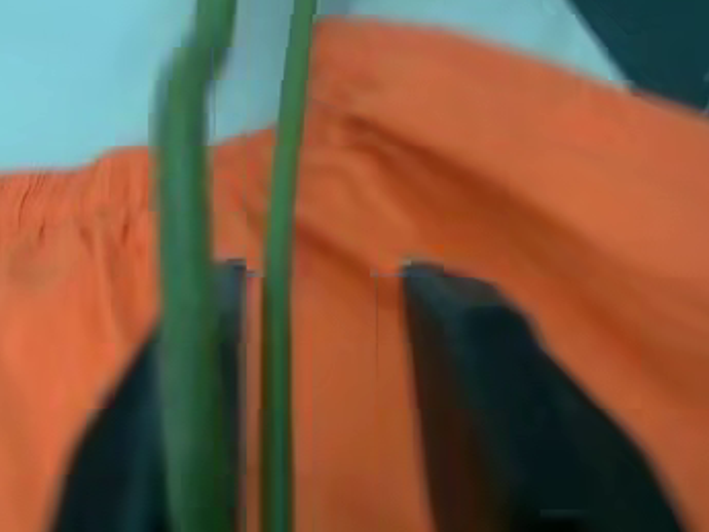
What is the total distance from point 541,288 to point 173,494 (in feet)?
0.639

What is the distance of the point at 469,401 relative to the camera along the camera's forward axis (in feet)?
0.245

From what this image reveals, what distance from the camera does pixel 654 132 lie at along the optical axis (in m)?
0.237

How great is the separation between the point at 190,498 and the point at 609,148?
0.197 metres

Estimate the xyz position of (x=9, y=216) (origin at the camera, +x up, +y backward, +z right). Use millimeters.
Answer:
(18, -284, -127)

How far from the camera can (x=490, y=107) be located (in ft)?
0.802

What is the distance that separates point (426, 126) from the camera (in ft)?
0.808

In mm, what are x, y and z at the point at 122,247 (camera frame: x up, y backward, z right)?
(6, -265, -78)

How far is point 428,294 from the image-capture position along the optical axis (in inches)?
3.46

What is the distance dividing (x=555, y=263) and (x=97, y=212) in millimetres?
152

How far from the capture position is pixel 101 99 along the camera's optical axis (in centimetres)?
33.7

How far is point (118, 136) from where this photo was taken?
0.325 metres

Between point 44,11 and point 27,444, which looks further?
point 44,11

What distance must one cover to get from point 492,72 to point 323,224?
7.0cm

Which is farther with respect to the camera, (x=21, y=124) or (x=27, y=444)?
(x=21, y=124)

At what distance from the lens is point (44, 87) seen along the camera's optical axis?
1.129 ft

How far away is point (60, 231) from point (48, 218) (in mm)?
10

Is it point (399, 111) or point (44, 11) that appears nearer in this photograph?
point (399, 111)

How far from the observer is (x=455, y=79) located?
0.827ft

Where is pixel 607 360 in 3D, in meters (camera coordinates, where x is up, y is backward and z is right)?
(-0.026, -0.241, 0.070)

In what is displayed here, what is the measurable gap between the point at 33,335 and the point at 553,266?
0.162 m
